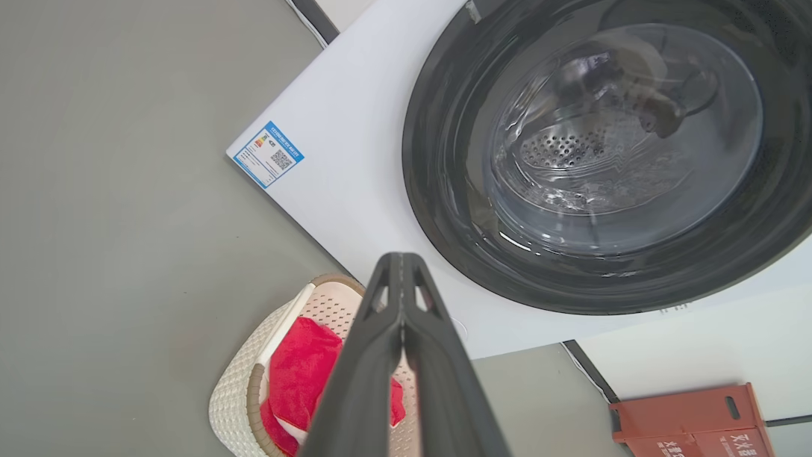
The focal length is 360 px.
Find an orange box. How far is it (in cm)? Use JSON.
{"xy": [694, 434], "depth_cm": 113.8}
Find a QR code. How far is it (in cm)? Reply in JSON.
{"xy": [279, 157], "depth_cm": 51.9}
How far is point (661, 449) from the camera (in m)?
1.209
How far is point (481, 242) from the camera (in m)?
0.511
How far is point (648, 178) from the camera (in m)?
0.471
